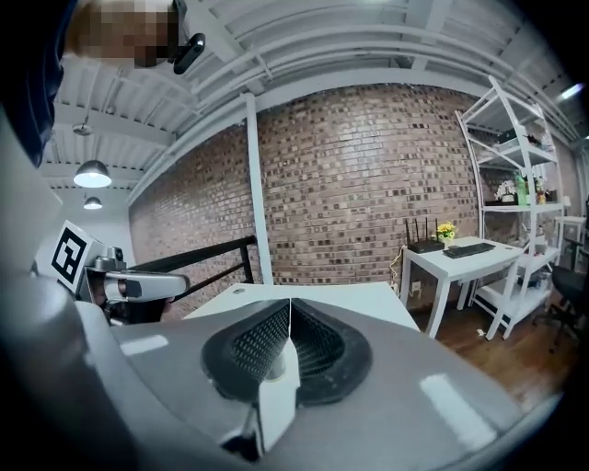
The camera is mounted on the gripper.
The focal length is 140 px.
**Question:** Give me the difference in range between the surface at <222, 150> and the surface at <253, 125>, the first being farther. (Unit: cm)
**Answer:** 27.8

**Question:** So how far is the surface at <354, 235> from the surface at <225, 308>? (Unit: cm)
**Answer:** 104.3

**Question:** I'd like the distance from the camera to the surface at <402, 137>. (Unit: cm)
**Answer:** 87.4

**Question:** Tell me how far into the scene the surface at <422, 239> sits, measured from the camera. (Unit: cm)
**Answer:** 92.6

